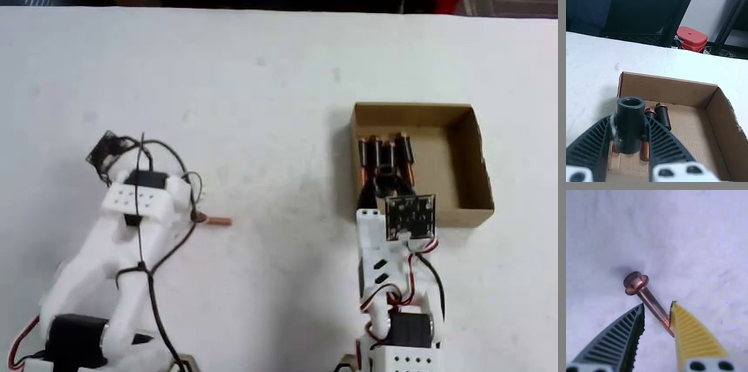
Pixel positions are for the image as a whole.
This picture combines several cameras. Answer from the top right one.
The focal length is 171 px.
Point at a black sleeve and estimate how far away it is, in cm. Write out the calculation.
Position in the image: (630, 110)
Endpoints: (627, 96), (627, 154)
Size in pixels = 154 - 96 = 58 px
Physical size ~ 4.1 cm
Depth = focal length * physical size / size in pixels = 171 * 4.1 / 58 = 12.1 cm
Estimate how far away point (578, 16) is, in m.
0.457
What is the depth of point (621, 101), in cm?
12.3
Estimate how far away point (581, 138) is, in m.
0.103
